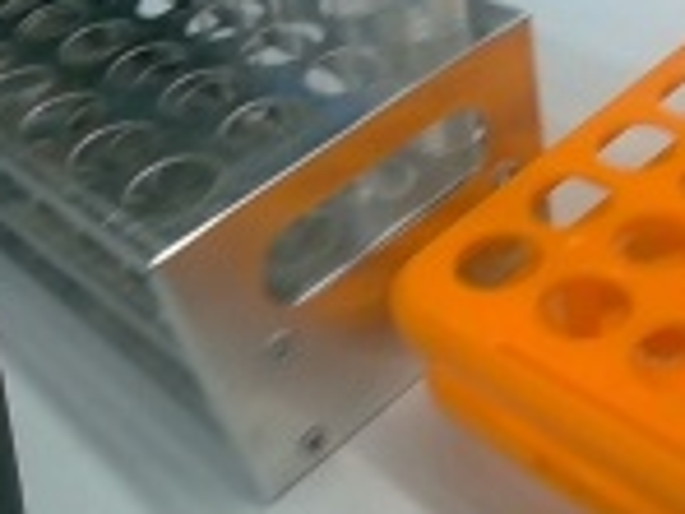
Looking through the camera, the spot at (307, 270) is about 21.4 cm away.
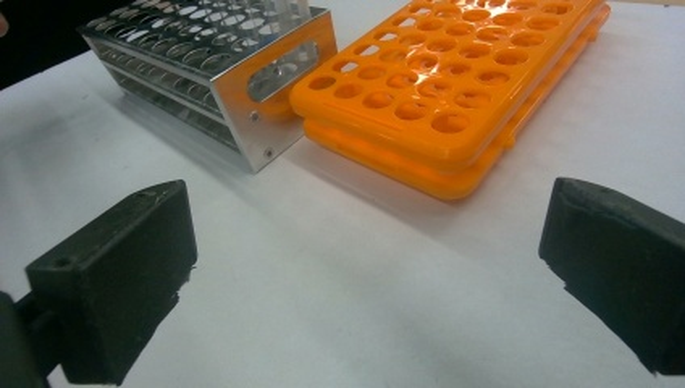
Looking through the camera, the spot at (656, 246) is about 6.0 cm away.
